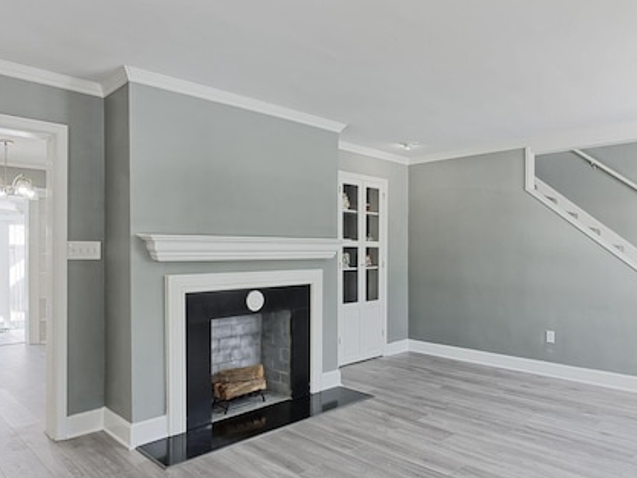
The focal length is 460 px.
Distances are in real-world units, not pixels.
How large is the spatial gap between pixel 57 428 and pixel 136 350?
2.68 feet

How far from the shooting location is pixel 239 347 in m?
4.22

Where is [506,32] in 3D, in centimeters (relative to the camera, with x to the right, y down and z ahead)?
(106, -116, 264)

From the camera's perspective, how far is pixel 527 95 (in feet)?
12.2

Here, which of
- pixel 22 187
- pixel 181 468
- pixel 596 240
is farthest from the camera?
pixel 22 187

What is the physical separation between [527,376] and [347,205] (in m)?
2.71

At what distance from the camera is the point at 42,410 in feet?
12.9

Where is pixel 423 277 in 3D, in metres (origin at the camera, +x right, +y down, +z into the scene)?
(1.36, 0.50, 5.95)

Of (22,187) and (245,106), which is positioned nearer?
(245,106)

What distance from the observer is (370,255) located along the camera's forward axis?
570 centimetres

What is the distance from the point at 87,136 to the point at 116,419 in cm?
206

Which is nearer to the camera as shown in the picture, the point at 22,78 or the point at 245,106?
the point at 22,78

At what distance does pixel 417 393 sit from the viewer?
429cm

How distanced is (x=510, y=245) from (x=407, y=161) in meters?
1.72

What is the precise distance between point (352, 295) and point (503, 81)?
9.41 ft

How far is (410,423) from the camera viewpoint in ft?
11.6

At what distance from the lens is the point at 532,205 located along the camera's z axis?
5.07 meters

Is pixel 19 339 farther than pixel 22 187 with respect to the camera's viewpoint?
Yes

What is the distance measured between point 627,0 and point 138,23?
2.50 metres

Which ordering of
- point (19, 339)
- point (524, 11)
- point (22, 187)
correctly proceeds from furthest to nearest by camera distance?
point (19, 339) > point (22, 187) > point (524, 11)

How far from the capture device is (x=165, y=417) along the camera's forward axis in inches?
130

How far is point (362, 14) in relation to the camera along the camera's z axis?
8.03 feet

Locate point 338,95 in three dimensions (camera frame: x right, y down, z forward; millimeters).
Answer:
(161, -1140, 3733)
